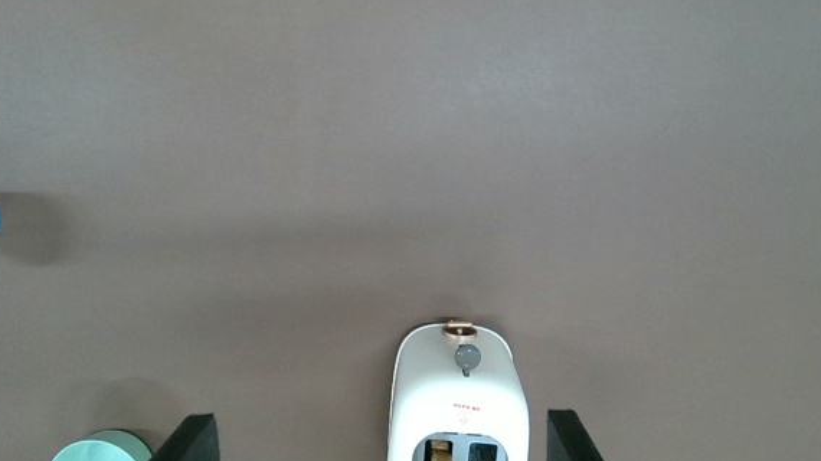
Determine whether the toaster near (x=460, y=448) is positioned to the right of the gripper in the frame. yes
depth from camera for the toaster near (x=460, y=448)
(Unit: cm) approximately 52.1 centimetres
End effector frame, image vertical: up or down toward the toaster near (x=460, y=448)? down
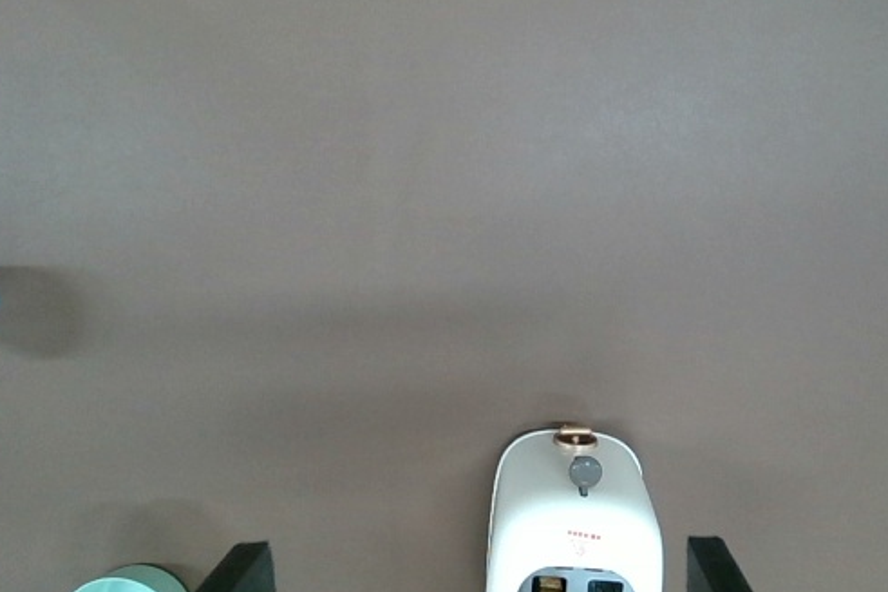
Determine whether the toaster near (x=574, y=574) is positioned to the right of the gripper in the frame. yes
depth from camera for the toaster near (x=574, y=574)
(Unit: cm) approximately 51.3 centimetres
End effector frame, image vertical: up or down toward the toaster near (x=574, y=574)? down
